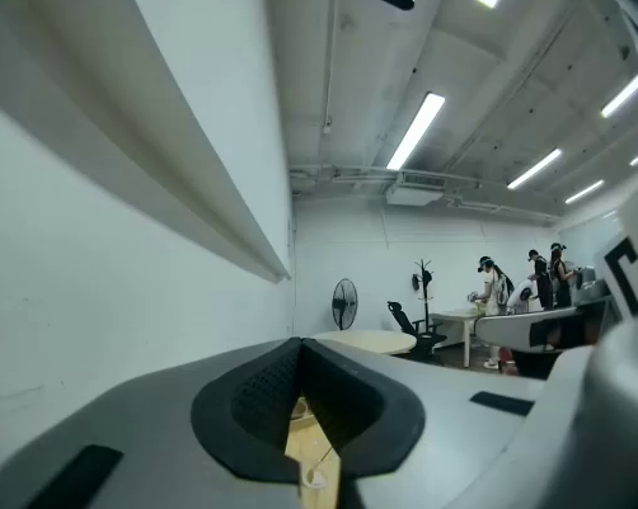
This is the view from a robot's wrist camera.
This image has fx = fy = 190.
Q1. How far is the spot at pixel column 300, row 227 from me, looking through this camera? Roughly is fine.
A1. around 3.5 m

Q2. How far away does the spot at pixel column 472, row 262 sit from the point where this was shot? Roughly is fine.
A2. around 3.6 m

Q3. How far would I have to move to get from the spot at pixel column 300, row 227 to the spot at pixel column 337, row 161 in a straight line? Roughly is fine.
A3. around 1.3 m

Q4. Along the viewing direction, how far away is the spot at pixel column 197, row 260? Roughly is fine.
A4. around 0.6 m

